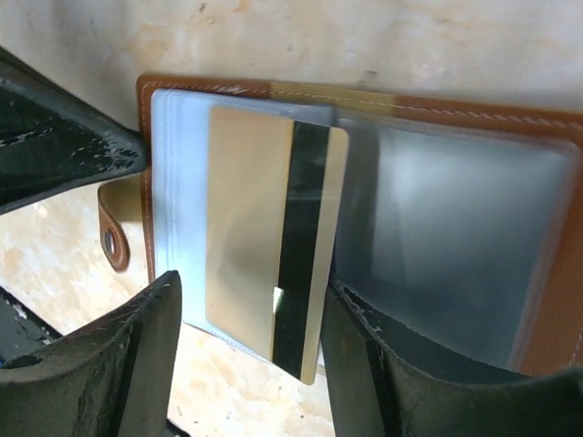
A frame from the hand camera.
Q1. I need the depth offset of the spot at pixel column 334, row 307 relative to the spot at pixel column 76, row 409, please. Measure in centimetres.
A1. 6.0 centimeters farther.

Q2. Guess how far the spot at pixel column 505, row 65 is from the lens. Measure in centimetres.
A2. It's about 11.2 centimeters away.

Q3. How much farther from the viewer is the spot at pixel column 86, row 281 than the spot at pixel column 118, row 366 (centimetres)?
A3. Roughly 14.1 centimeters farther from the camera.

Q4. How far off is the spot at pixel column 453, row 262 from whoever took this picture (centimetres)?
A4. The camera is 13.1 centimeters from the spot at pixel column 453, row 262.

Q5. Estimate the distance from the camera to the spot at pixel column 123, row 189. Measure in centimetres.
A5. Depth: 17.6 centimeters.

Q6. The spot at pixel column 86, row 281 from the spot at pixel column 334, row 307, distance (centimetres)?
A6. Roughly 15.6 centimeters in a straight line.

